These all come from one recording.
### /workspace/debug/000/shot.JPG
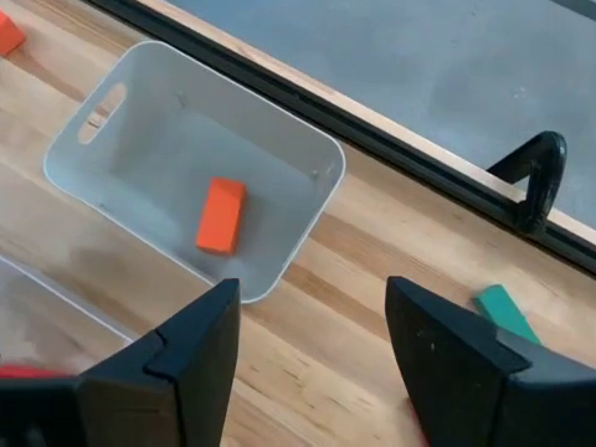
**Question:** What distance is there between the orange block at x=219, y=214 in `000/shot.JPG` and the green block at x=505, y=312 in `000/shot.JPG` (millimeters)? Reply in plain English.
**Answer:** The straight-line distance between the orange block at x=219, y=214 in `000/shot.JPG` and the green block at x=505, y=312 in `000/shot.JPG` is 251 millimeters.

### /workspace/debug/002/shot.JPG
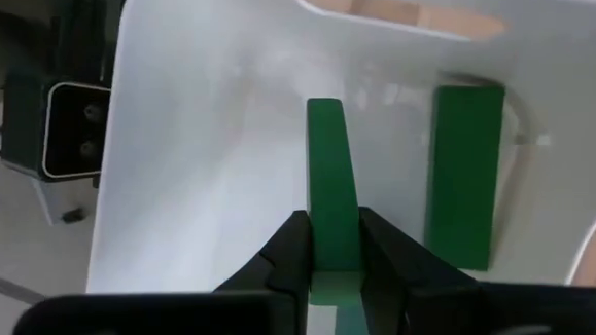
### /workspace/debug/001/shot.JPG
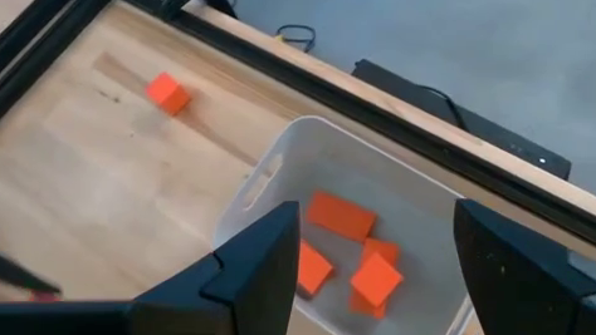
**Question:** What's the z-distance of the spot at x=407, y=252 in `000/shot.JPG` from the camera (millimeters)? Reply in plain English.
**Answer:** The camera is separated from the spot at x=407, y=252 in `000/shot.JPG` by 364 millimeters.

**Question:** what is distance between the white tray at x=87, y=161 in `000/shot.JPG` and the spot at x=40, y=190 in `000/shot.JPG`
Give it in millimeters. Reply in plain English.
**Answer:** The distance of the white tray at x=87, y=161 in `000/shot.JPG` from the spot at x=40, y=190 in `000/shot.JPG` is about 70 millimeters.

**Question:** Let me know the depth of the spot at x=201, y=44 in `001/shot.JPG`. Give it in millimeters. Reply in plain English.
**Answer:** Relative to the camera, the spot at x=201, y=44 in `001/shot.JPG` sits at a depth of 502 millimeters.

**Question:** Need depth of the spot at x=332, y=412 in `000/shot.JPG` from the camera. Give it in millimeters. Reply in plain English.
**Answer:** The camera sees the spot at x=332, y=412 in `000/shot.JPG` at a depth of 327 millimeters.

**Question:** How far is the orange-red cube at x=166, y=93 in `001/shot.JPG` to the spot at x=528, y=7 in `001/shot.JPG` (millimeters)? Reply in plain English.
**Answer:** The 3D distance between the orange-red cube at x=166, y=93 in `001/shot.JPG` and the spot at x=528, y=7 in `001/shot.JPG` comes to 1425 millimeters.

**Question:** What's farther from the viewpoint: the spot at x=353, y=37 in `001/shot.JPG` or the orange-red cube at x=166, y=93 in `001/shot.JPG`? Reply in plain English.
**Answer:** Of the two, the spot at x=353, y=37 in `001/shot.JPG` and the orange-red cube at x=166, y=93 in `001/shot.JPG`, the farther is the spot at x=353, y=37 in `001/shot.JPG`.

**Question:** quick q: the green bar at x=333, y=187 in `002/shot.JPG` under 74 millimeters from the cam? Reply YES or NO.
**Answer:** NO

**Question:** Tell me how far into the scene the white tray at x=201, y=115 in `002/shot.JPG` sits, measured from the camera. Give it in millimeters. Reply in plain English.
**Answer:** The z-distance from the camera to the white tray at x=201, y=115 in `002/shot.JPG` is 158 millimeters.

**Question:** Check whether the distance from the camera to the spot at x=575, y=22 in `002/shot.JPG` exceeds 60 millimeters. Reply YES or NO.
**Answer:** YES

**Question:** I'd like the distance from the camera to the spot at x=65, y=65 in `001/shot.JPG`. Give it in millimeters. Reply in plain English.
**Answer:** Along the camera's viewing axis, the spot at x=65, y=65 in `001/shot.JPG` is 536 millimeters out.

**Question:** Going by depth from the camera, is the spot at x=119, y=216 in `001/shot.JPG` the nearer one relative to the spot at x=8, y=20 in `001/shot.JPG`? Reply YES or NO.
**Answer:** YES

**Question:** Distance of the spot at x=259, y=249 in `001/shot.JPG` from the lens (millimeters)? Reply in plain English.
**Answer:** The depth of the spot at x=259, y=249 in `001/shot.JPG` is 79 millimeters.

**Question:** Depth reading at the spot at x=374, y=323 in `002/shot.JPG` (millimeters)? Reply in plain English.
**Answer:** The camera sees the spot at x=374, y=323 in `002/shot.JPG` at a depth of 75 millimeters.

